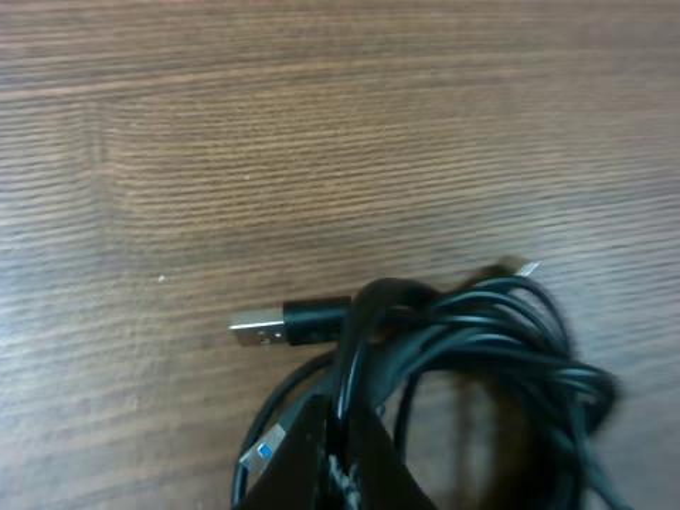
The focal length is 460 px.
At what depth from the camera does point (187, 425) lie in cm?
12.0

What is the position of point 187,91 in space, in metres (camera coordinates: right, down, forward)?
(-0.045, -0.048, 0.134)

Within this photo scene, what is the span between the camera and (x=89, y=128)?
0.126m

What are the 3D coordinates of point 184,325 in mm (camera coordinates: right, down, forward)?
(-42, 19, 124)

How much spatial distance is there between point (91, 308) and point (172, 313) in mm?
20

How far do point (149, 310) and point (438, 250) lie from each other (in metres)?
0.087

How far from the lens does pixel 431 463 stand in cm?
13.3

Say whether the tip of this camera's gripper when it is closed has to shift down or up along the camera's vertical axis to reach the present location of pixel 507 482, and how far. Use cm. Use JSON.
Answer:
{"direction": "down", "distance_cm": 3.5}

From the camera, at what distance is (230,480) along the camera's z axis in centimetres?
12.0

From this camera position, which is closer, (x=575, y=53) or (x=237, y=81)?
(x=237, y=81)

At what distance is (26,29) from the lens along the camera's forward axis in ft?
0.413

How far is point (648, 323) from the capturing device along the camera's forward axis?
0.161m

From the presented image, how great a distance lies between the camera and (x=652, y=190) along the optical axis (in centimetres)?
17.1

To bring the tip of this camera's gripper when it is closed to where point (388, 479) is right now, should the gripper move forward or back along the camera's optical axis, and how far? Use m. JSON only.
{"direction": "back", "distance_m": 0.035}

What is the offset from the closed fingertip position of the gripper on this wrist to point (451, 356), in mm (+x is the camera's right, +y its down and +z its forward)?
(32, -6, 33)

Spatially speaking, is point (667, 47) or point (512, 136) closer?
point (512, 136)

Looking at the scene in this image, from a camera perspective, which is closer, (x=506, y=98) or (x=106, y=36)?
(x=106, y=36)

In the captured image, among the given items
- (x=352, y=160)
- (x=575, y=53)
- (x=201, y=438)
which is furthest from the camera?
(x=575, y=53)

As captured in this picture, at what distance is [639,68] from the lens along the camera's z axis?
0.588 ft

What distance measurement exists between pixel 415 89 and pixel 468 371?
0.304ft

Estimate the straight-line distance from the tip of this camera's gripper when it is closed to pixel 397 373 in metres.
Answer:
0.029

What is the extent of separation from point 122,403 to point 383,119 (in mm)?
112

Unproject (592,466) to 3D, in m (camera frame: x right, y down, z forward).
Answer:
(0.076, 0.064, 0.136)

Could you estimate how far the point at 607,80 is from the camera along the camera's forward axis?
0.571ft

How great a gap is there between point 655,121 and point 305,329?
0.522 ft

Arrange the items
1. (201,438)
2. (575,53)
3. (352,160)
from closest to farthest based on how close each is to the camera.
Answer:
(201,438)
(352,160)
(575,53)

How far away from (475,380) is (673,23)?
0.172m
